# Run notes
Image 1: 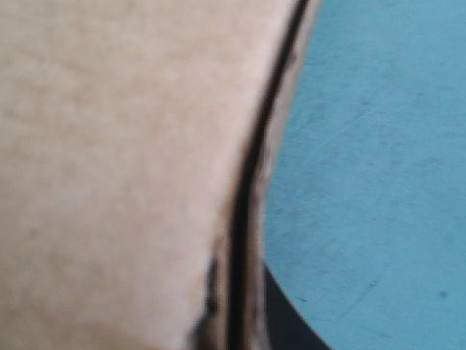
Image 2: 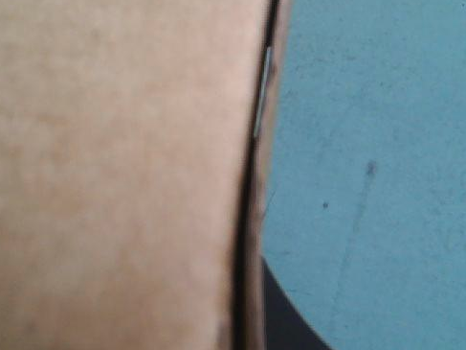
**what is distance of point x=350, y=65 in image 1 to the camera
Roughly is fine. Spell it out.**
Twenty-nine centimetres.

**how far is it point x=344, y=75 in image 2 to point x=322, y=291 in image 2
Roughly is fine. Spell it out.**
Fourteen centimetres.

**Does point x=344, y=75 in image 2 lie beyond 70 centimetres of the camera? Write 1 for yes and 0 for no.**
0

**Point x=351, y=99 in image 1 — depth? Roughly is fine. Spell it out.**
Twenty-nine centimetres.

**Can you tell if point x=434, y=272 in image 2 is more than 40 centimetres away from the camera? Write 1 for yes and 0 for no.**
0

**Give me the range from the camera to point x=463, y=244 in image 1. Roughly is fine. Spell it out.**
Twenty-six centimetres.

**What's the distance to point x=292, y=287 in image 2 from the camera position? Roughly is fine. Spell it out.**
Twenty-seven centimetres.

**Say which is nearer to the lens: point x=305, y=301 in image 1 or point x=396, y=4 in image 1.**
Point x=305, y=301 in image 1.

